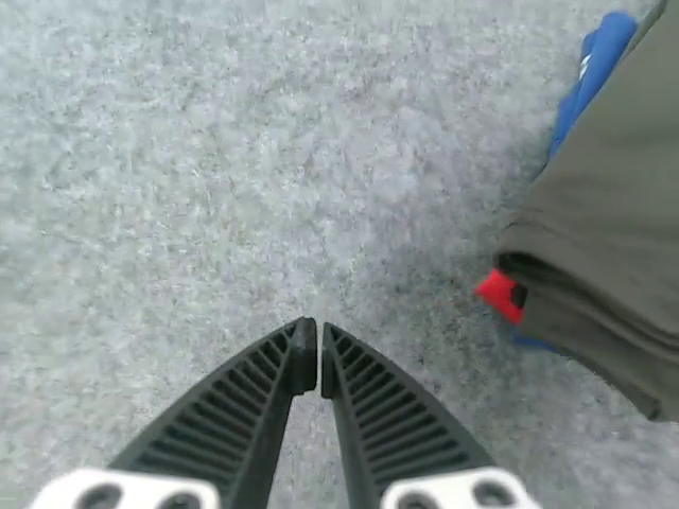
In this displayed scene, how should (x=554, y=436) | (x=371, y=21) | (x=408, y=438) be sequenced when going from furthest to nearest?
1. (x=371, y=21)
2. (x=554, y=436)
3. (x=408, y=438)

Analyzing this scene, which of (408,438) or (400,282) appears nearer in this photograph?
(408,438)

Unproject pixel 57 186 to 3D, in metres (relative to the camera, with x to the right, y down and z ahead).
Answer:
(-0.133, -0.031, 0.231)

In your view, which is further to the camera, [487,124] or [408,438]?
[487,124]

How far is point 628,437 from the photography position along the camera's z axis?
0.622 ft

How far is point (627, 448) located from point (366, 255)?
128 mm

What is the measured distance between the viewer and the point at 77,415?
0.665 ft

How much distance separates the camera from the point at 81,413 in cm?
20.3

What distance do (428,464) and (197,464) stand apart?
38 millimetres

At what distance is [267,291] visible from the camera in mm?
212

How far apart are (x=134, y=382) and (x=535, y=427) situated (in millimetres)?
166

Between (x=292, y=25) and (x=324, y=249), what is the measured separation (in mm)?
120

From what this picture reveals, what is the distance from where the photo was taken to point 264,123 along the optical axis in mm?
234

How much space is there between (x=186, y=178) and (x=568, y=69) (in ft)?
0.627

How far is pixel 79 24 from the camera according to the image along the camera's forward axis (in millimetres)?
255

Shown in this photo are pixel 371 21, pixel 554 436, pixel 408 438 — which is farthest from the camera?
pixel 371 21

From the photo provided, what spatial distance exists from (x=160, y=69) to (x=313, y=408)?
182 mm

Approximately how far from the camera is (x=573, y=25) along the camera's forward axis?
240 mm

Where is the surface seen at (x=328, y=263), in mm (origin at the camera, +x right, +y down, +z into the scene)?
(-3, 6, 214)

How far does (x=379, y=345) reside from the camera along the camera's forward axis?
0.204 metres

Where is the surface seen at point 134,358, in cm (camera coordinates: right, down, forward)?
(-8.6, 4.7, 20.8)

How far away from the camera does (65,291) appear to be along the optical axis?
0.218 m
